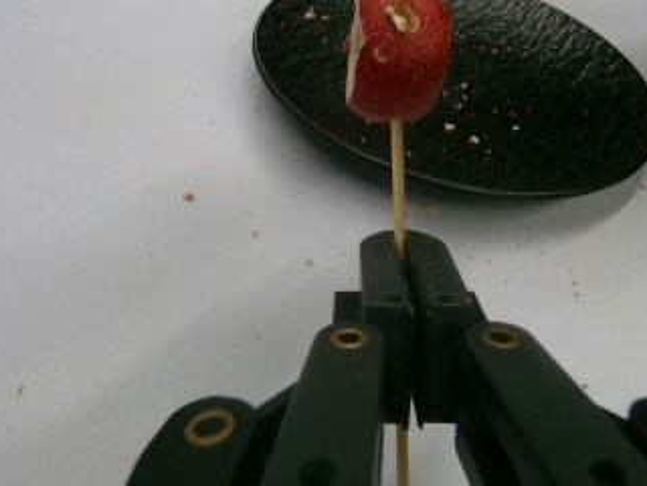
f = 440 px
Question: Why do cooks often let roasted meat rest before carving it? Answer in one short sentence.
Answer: Resting helps the meat keep more of its juices when it is cut.

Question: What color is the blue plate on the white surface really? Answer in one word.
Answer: Black

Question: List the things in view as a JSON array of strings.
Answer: ["gripper", "wooden skewer", "red piece of food", "plate", "crumbs", "white surface"]

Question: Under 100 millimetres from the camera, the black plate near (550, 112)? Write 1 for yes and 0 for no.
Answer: 0

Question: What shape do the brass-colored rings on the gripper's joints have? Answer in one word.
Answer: Round

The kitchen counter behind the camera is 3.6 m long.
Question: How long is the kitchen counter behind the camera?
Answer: The kitchen counter behind the camera is 3.6 m long.

